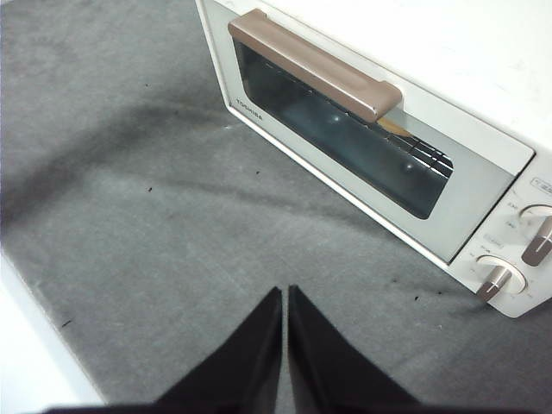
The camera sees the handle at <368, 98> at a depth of 23.8 centimetres.
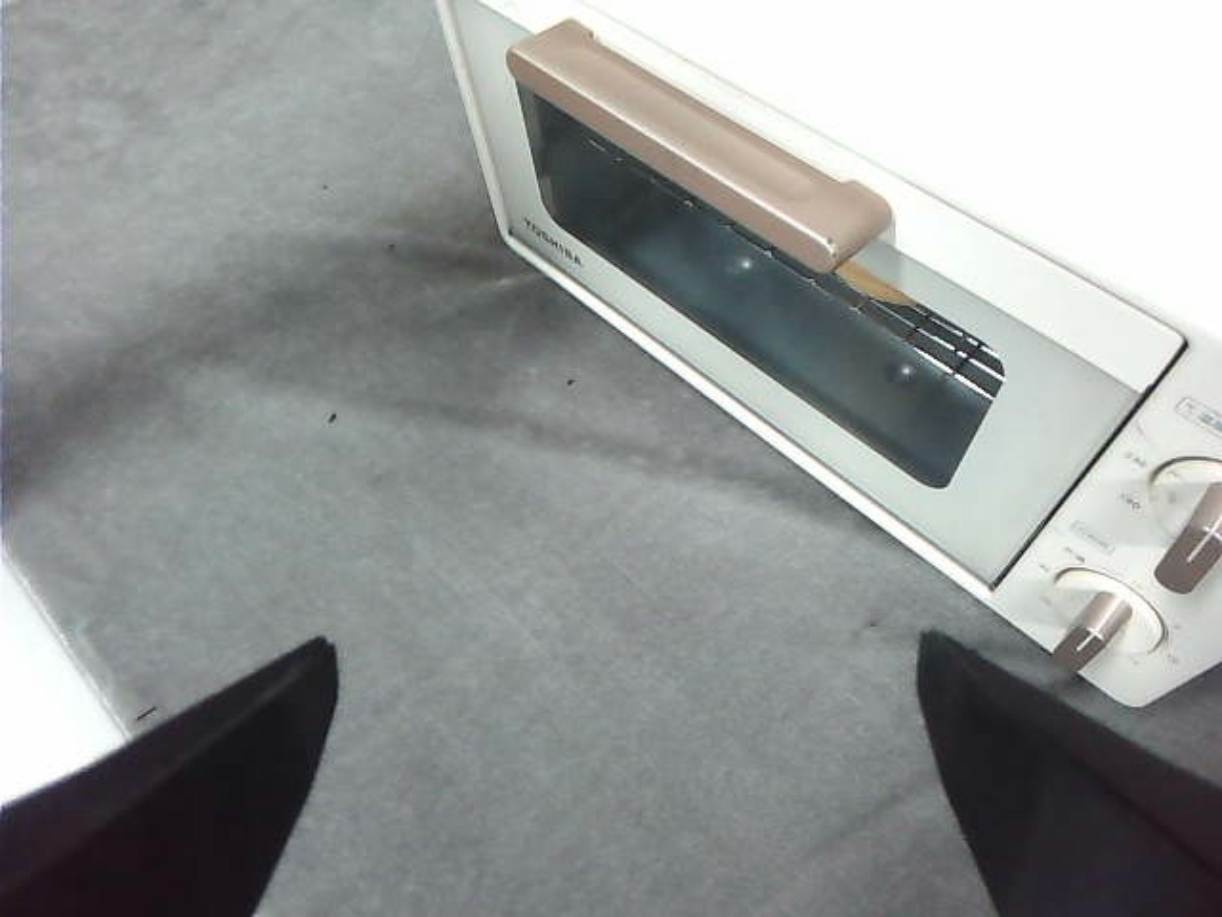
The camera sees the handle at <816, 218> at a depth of 23.8 centimetres.
